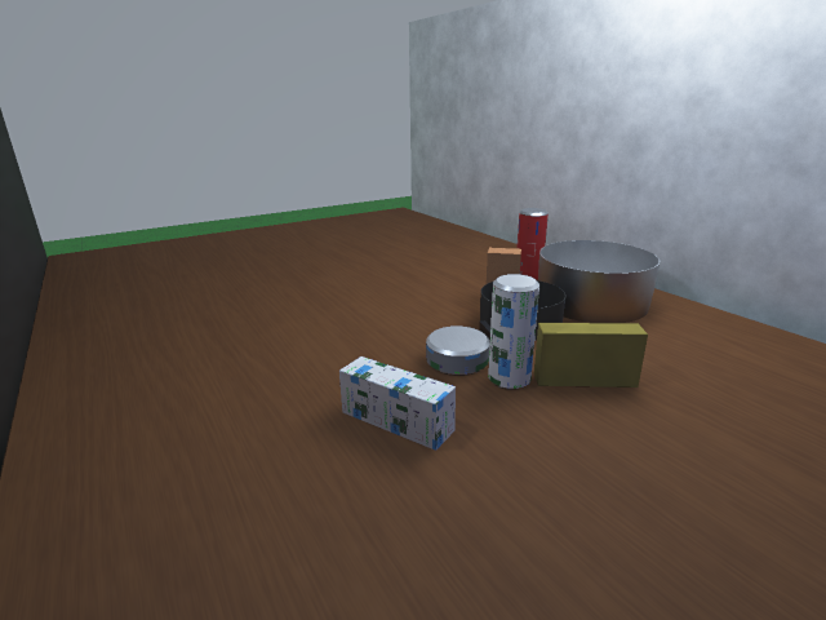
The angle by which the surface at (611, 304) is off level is 87 degrees.
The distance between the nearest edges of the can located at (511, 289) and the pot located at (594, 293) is 8 inches.
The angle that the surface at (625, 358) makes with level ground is 90 degrees.
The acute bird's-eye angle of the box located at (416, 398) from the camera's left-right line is 33 degrees.
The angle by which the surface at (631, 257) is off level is 89 degrees.
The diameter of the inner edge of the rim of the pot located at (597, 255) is 7 inches.
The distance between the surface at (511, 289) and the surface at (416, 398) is 7 inches.
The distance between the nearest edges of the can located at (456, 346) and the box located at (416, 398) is 4 inches.
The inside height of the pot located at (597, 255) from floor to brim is 3 inches.
